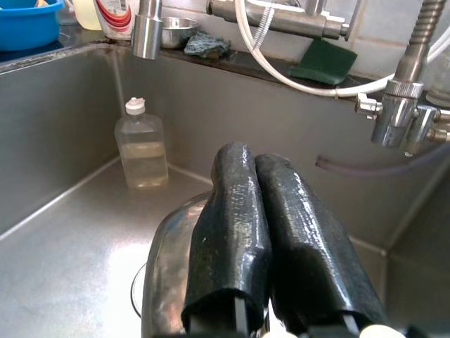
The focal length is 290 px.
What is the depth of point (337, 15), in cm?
32.8
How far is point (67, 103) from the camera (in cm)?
44.2
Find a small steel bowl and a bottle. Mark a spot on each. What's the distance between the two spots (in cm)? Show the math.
Small steel bowl: pixel (178, 29), depth ≈ 42.1 cm
Bottle: pixel (138, 132), depth ≈ 45.3 cm
Gap across the image ≈ 16.3 cm
Depth gap = 45.3 − 42.1 = 3.2 cm
Distance = √(gap across the image² + depth gap²) = √(16.3² + 3.2²) = 16.6 cm
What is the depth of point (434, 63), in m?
0.314
